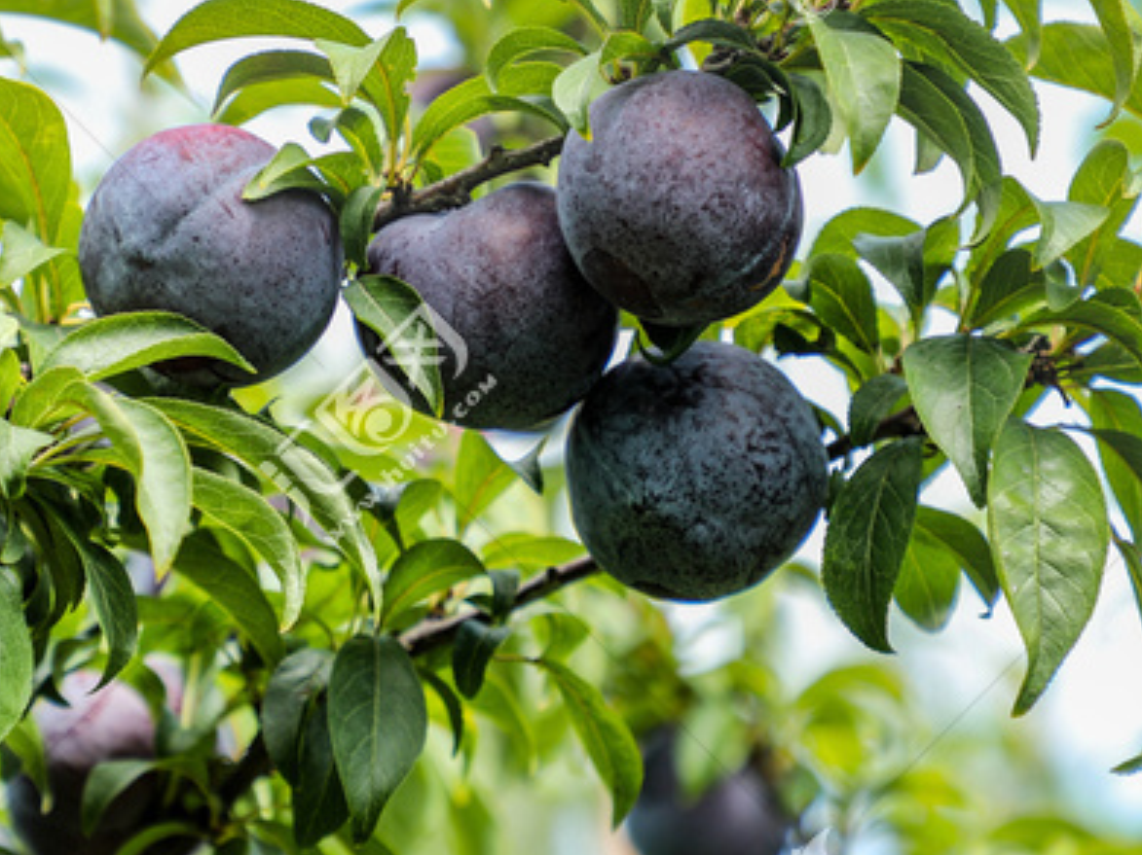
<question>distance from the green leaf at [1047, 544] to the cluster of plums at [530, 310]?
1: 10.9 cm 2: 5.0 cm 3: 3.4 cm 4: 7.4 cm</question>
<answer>1</answer>
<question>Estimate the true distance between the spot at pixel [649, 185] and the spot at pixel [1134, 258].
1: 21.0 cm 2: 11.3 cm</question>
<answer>2</answer>
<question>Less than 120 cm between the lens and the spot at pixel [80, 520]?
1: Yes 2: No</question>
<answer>1</answer>
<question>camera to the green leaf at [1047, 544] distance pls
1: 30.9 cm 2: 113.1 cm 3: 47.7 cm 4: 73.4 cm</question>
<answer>3</answer>
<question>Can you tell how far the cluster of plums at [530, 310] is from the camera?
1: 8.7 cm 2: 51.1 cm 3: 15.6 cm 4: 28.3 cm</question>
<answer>2</answer>
